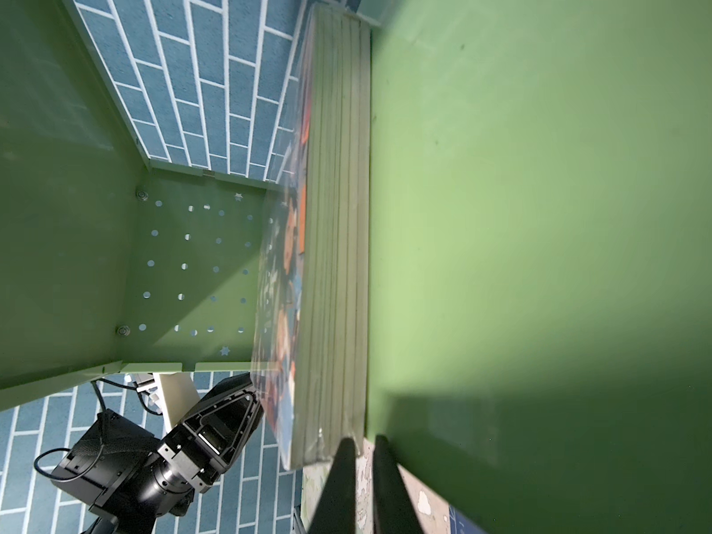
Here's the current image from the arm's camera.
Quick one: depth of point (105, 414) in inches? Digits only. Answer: 12.1
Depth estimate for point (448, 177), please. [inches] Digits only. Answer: 2.8
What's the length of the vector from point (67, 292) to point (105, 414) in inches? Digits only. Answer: 7.2
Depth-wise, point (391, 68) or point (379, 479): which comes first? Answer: point (379, 479)
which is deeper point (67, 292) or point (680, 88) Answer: point (67, 292)
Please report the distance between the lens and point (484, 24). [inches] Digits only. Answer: 2.6
